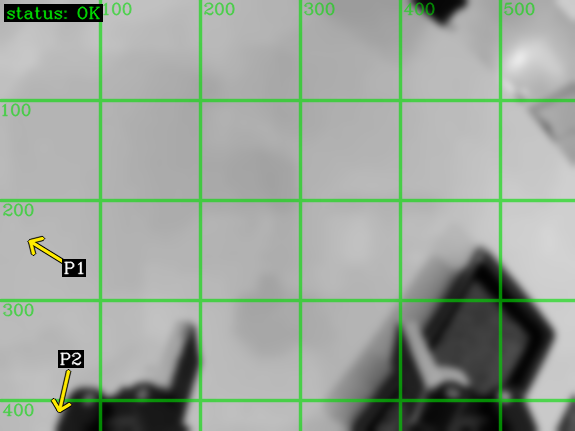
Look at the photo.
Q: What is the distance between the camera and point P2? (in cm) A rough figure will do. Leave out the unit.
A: 20
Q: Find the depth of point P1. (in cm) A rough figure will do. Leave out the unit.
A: 22
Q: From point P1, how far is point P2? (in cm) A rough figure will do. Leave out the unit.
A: 14
